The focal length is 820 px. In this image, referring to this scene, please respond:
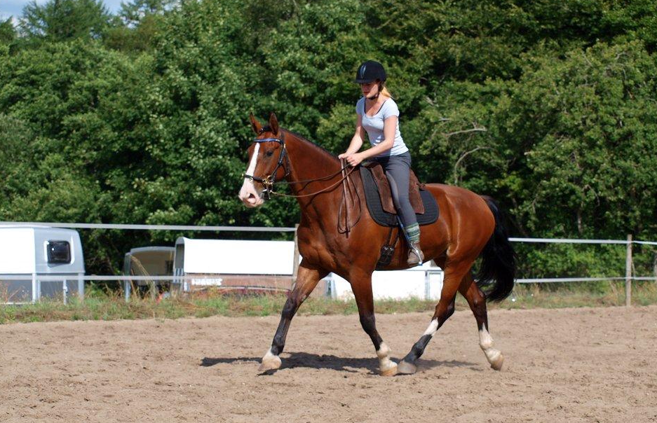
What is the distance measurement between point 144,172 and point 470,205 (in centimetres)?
2575

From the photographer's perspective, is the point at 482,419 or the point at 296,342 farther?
the point at 296,342

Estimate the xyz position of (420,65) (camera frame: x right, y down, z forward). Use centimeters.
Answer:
(328, -522, 2909)

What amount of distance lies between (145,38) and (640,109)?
37.4 meters

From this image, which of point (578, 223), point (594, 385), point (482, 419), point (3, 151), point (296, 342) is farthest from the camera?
point (3, 151)

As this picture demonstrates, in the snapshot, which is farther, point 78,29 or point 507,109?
point 78,29

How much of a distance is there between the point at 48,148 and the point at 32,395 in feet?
104

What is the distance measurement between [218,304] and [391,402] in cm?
689

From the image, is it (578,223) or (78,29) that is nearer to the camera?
(578,223)

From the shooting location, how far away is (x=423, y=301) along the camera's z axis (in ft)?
47.6

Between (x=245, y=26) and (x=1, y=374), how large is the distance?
90.2 ft

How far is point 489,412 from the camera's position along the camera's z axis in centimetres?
588

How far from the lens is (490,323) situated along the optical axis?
12.2 m

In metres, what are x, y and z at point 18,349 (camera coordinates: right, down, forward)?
(-3.21, 1.44, 8.50)

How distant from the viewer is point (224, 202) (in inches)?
1141

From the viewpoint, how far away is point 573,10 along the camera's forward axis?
27.4m

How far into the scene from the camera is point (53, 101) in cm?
3702

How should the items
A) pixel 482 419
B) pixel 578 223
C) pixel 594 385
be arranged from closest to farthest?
pixel 482 419
pixel 594 385
pixel 578 223

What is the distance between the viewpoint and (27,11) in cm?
5065

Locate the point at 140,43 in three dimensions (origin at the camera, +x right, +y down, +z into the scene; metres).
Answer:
(-12.15, -10.91, 52.82)

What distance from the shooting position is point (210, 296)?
13.9 m

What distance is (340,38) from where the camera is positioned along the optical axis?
3038 cm

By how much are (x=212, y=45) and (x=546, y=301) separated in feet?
64.2
